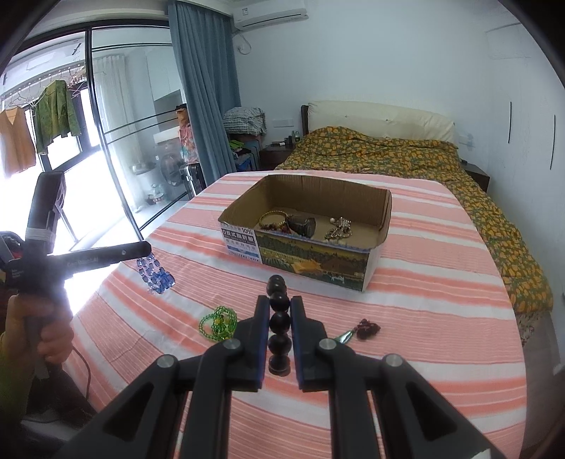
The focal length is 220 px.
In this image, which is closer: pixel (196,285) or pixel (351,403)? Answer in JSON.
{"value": "pixel (351,403)"}
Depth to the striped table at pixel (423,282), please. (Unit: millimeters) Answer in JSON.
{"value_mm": 308}
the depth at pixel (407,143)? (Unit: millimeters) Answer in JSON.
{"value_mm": 1738}
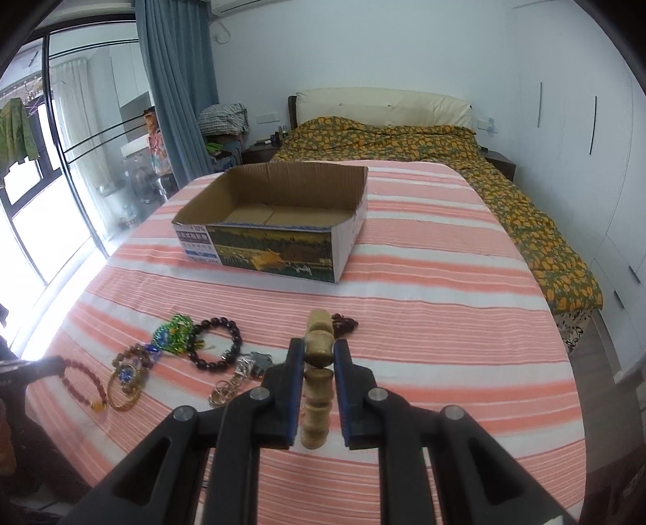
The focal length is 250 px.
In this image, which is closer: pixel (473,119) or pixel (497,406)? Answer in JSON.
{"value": "pixel (497,406)"}
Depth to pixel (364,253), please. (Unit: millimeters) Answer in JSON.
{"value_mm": 372}
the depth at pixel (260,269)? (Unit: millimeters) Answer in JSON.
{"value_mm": 358}
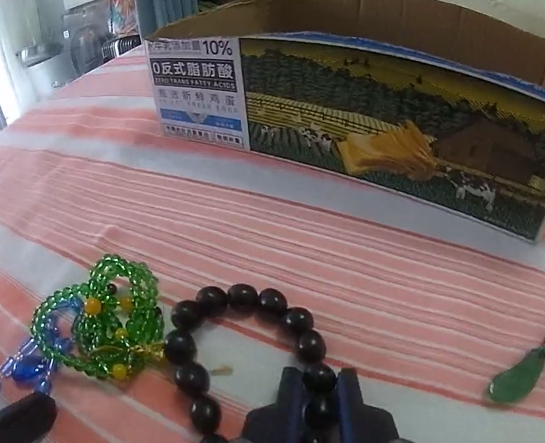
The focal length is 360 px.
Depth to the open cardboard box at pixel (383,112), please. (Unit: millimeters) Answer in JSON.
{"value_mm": 173}
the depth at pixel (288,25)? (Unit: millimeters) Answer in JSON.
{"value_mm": 361}
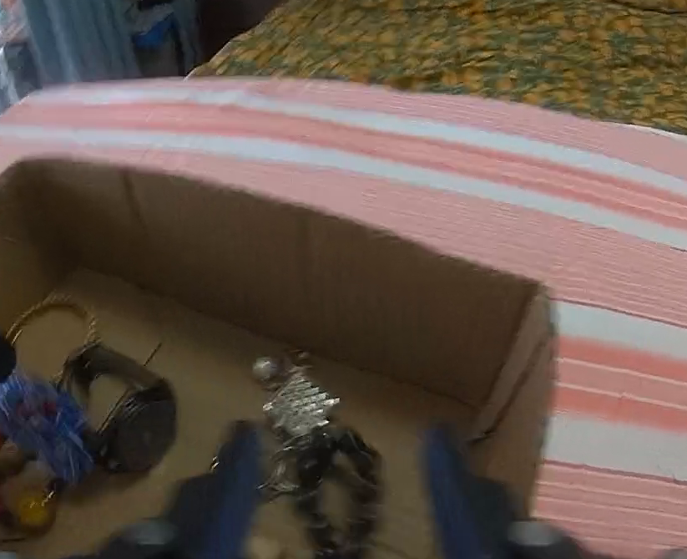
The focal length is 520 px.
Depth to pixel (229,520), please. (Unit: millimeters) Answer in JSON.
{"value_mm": 86}
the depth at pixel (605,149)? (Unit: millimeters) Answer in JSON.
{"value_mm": 421}
